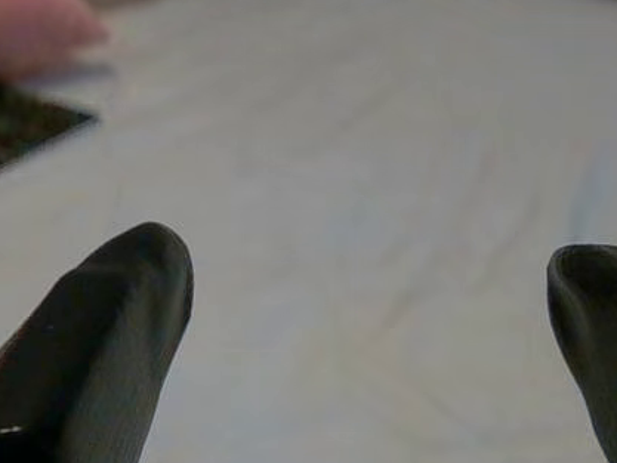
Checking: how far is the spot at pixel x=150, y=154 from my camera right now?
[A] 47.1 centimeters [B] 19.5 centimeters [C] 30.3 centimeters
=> [A]
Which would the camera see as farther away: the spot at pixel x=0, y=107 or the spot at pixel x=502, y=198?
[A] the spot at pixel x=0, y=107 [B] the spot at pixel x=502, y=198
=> [A]
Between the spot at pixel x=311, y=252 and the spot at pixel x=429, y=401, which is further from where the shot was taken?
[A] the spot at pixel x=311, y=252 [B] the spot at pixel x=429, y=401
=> [A]
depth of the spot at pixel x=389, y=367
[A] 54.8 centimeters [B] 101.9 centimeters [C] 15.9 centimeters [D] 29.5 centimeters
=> [D]
